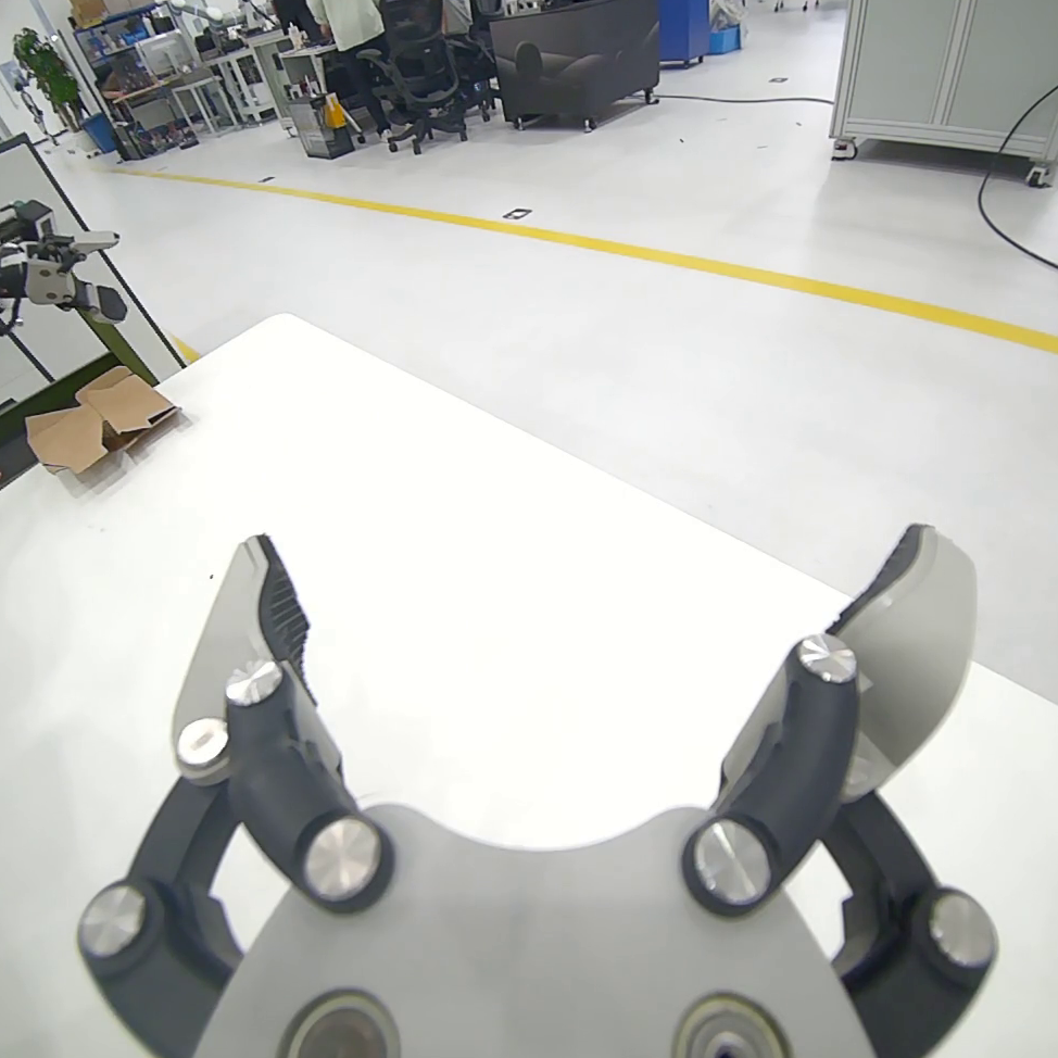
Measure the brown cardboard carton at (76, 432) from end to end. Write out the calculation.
Actual span ≈ 14.1 cm
Edges: (35, 456), (153, 388)
Span in the image = √((153 − 35)² + (456 − 388)²) = 136 px
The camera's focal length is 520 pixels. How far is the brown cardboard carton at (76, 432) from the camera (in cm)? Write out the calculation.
Depth = focal length × actual span / span in the image = 520 × 14.1 / 136 = 53.9 cm
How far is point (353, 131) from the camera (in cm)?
275.1
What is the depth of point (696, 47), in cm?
384.8
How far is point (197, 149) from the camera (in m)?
2.968
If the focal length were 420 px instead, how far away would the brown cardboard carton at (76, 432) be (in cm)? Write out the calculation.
Depth = focal length × actual span / span in the image = 420 × 14.1 / 136 = 43.5 cm
